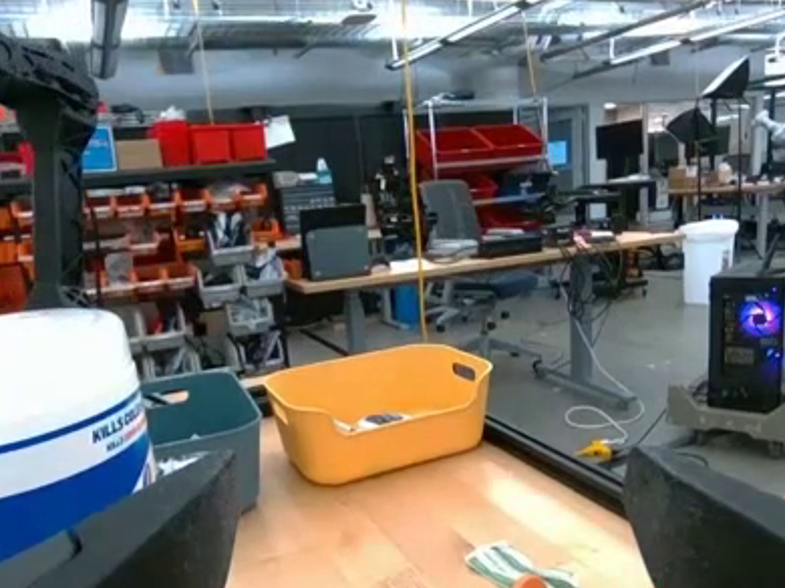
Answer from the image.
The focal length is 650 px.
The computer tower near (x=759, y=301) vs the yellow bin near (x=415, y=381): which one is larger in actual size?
The computer tower

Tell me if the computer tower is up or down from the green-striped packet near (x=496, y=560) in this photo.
Up

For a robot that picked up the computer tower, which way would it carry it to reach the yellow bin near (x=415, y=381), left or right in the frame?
Left

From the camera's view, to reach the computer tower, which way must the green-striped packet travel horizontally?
Right

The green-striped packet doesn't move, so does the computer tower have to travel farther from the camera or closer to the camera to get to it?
Closer

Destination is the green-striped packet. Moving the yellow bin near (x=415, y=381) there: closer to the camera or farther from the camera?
Closer

